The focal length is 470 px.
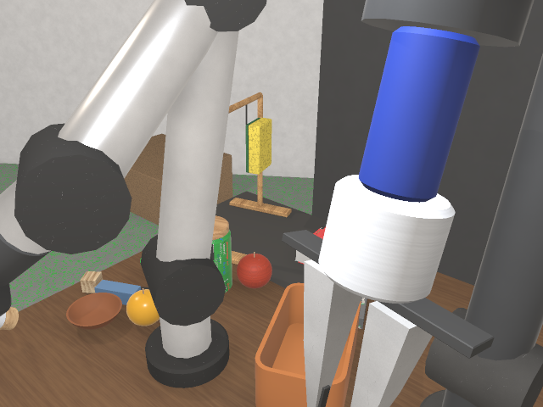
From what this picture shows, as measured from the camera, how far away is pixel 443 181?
123.2 cm

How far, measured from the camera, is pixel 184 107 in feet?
1.749

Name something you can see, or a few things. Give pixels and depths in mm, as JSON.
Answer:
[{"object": "block", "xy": [91, 281], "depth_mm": 856}, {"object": "sponge", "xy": [258, 145], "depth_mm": 1031}, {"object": "bowl", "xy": [94, 310], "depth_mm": 817}]

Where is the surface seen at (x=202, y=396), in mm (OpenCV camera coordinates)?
(-97, 272, 658)

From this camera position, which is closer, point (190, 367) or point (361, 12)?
point (190, 367)

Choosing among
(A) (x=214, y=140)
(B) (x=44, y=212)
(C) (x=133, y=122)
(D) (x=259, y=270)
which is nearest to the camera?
(B) (x=44, y=212)

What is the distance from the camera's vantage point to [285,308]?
741 millimetres

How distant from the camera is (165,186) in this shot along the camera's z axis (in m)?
0.581

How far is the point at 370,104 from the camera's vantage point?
4.236ft

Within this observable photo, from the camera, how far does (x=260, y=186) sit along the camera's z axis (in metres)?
1.154

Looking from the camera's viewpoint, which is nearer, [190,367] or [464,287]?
[190,367]

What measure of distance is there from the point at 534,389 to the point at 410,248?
0.393m

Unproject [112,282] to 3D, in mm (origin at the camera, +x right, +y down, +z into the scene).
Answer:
(-291, 145, 853)

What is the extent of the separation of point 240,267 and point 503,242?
1.642 feet

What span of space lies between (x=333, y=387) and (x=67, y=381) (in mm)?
389

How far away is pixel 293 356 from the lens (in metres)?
0.724

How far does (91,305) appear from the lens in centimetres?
81.9

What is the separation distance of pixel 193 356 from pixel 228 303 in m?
0.175
